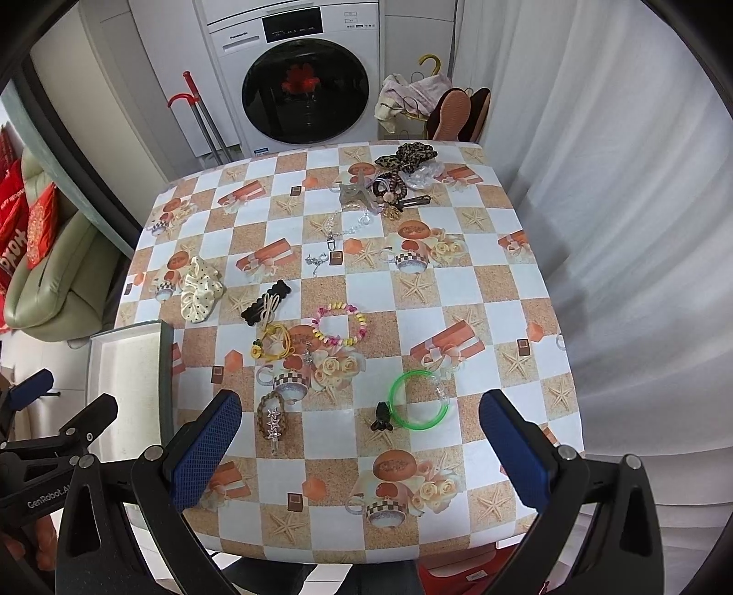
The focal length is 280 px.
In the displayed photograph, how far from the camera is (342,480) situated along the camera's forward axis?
30.2cm

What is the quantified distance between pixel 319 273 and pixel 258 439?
25.2 centimetres

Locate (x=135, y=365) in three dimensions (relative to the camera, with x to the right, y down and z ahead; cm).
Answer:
(-38.0, 9.0, 36.1)

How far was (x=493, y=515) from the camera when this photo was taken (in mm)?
261

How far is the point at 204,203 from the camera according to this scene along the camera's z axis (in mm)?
493

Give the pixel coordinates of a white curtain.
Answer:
(619,183)

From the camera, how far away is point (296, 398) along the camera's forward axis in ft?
1.133

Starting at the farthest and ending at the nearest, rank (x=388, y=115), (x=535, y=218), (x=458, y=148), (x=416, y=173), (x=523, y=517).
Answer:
(x=388, y=115) > (x=535, y=218) > (x=458, y=148) > (x=416, y=173) > (x=523, y=517)

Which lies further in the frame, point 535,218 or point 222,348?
point 535,218

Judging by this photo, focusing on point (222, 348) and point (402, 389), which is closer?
point (402, 389)

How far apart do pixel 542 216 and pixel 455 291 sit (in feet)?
1.305

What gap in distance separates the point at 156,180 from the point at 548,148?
123.7 centimetres

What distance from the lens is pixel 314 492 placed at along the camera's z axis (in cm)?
29.6

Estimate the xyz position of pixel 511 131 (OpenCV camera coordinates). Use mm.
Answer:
(434, -514, 592)

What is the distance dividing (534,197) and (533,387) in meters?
0.463

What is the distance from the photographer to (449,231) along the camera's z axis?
0.439m

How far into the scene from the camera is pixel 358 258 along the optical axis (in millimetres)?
424

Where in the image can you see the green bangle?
[418,399]

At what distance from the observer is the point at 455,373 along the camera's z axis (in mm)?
350
